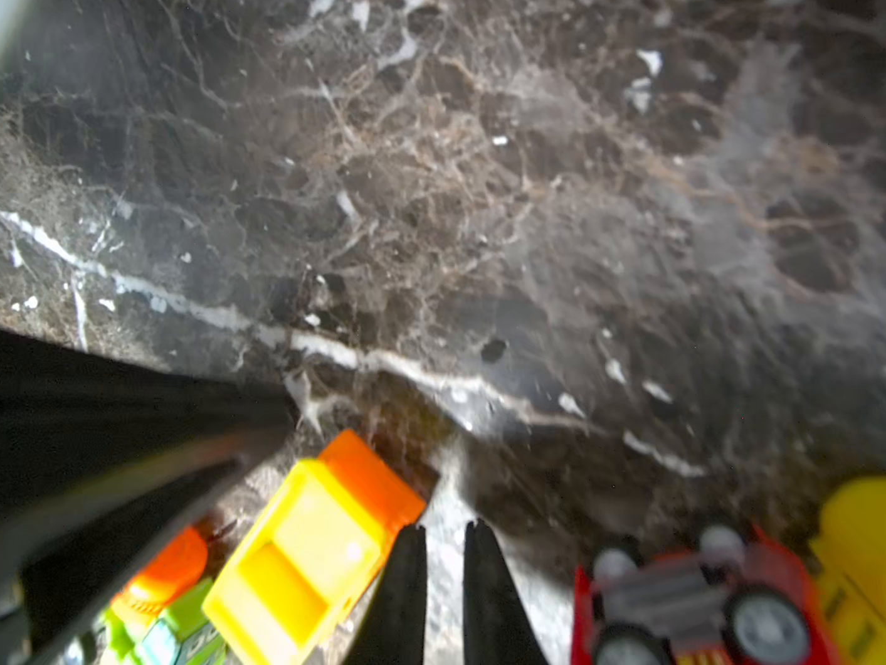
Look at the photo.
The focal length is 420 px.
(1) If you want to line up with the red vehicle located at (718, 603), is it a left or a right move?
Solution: Right.
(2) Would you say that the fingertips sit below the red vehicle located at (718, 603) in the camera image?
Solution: No.
